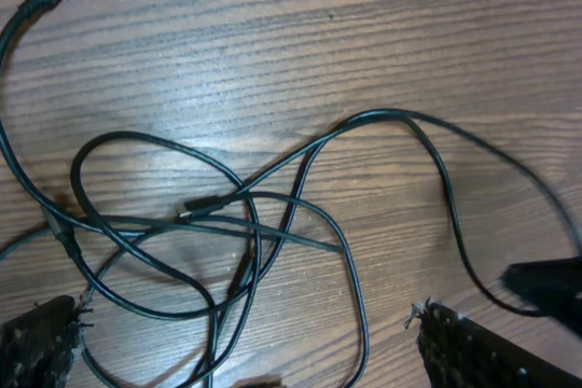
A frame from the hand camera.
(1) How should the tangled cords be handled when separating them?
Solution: Loosen the loops gently and avoid yanking or sharply bending the cords.
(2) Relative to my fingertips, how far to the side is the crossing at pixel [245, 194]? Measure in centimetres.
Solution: left 0.6 cm
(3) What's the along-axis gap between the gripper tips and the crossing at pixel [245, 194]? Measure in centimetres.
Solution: approximately 15.2 cm
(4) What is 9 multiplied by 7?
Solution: 9 multiplied by 7 is 63.
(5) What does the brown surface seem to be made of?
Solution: It seems to be made of wood, or a material with a wood-grain finish.
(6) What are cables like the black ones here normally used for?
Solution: They are normally used to carry power or data between devices.
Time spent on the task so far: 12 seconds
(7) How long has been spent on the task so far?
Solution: 12 seconds have been spent on the task so far.
